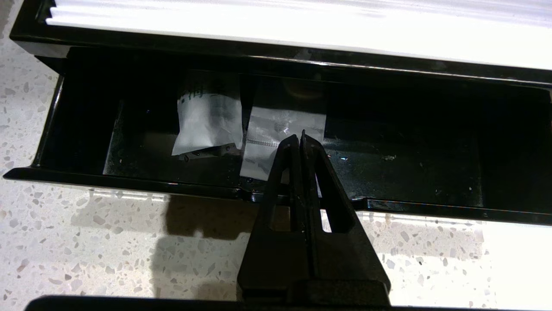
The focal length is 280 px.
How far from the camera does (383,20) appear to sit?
0.344 feet

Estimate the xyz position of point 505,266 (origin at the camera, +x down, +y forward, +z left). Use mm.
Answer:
(58, 147, -122)

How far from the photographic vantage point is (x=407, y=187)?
0.500ft

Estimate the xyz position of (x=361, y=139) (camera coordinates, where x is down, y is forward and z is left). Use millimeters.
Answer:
(-11, 158, -48)

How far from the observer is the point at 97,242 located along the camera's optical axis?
0.145 meters

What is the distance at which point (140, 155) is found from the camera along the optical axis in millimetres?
152

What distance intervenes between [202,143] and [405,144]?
0.111m

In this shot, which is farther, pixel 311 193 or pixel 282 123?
pixel 282 123

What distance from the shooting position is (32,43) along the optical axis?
99 mm

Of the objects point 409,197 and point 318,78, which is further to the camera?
point 409,197

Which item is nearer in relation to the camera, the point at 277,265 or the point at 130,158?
the point at 277,265

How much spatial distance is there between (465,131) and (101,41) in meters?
0.184

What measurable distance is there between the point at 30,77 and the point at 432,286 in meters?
0.258

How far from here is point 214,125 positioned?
128 mm

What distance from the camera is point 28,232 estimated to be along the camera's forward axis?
145 millimetres

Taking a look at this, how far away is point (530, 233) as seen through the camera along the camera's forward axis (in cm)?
15.3

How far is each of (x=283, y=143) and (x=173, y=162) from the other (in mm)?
64

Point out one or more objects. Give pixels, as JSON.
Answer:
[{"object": "open black box", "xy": [129, 183]}]
